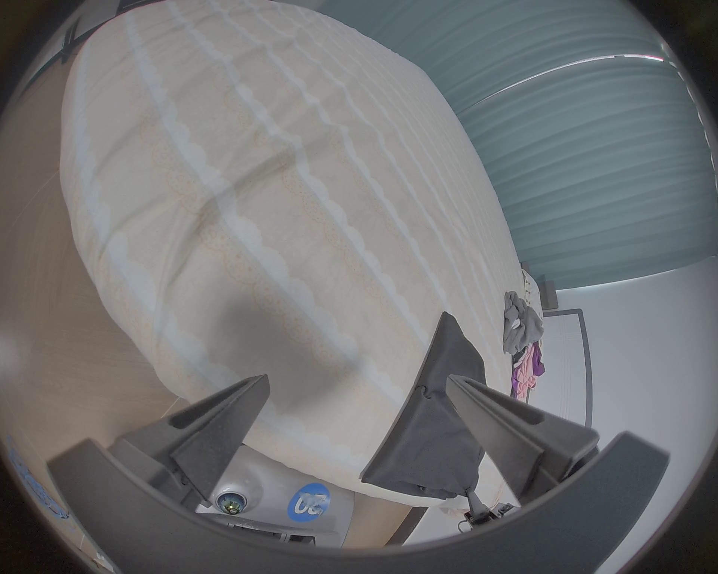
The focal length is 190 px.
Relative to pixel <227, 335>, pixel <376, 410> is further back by 62 mm.
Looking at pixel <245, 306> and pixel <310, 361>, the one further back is pixel <310, 361>.
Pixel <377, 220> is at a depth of 205 mm.
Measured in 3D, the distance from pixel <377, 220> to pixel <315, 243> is 85 mm.
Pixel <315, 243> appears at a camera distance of 153 mm.
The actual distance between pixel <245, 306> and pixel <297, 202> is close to 92 mm.
